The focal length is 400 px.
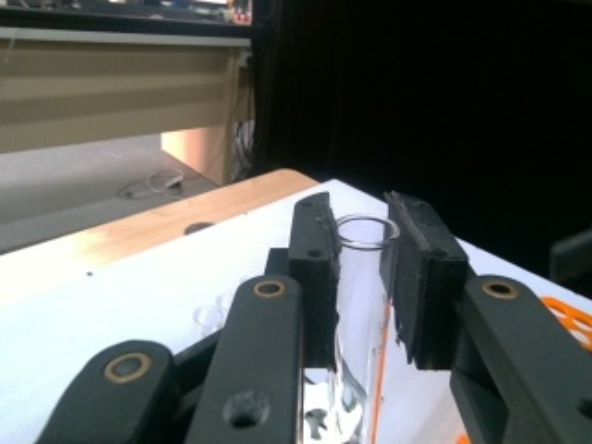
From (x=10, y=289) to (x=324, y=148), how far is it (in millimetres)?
1228

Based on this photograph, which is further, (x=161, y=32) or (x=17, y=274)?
(x=161, y=32)

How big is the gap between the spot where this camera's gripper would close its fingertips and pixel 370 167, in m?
1.298

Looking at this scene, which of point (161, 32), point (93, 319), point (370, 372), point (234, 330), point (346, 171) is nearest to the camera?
point (234, 330)

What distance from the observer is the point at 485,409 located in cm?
6.9

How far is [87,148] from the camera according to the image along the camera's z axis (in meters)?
2.237

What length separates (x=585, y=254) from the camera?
0.812ft

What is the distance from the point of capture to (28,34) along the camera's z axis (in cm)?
122.9

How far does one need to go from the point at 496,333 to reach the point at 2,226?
186.4cm

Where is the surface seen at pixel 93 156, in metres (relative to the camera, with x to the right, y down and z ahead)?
(-1.064, -0.347, 2.173)

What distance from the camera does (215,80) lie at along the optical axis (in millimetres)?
1778

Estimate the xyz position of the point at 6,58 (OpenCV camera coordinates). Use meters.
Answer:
(-0.858, -0.487, 1.236)

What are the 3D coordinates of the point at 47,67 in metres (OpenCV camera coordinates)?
(-0.792, -0.494, 1.320)

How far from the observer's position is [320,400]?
9.3cm

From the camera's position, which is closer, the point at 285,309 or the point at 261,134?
the point at 285,309

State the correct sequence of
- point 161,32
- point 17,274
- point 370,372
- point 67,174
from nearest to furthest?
point 370,372
point 17,274
point 161,32
point 67,174

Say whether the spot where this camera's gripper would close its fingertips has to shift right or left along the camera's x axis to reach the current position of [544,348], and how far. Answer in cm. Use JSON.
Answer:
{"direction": "right", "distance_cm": 2.0}

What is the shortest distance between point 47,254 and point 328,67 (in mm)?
1184

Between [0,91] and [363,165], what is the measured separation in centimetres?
116.0

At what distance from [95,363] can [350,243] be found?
0.052 meters

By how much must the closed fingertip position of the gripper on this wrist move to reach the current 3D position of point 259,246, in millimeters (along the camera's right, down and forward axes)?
(-57, 21, 358)

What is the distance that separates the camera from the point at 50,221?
161.7 centimetres

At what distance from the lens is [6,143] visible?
53.17 inches

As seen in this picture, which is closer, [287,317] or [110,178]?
[287,317]

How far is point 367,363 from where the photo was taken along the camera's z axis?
0.093 meters

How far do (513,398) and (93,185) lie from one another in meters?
2.096

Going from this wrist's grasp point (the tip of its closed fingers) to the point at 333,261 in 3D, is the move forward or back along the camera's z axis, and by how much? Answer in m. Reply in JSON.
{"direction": "back", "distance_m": 0.027}
